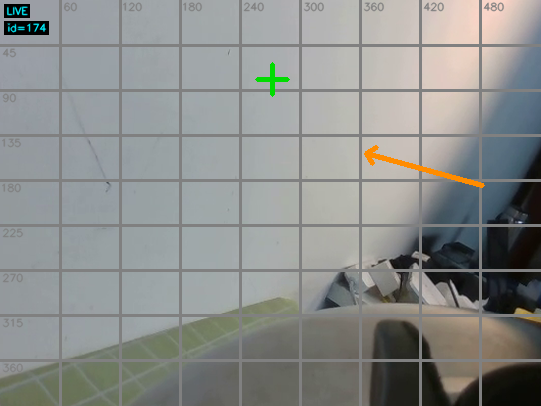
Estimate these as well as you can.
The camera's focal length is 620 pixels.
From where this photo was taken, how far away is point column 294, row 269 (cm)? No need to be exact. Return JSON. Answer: {"result_cm": 89}
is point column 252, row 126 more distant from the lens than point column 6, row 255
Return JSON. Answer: {"result": true}
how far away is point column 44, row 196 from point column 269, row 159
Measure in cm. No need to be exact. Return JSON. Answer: {"result_cm": 27}
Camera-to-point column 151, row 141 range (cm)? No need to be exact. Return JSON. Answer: {"result_cm": 50}
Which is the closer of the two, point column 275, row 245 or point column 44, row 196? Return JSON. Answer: {"result": "point column 44, row 196"}
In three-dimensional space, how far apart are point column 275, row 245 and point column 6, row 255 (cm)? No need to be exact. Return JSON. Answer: {"result_cm": 40}
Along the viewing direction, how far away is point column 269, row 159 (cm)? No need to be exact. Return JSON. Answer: {"result_cm": 66}
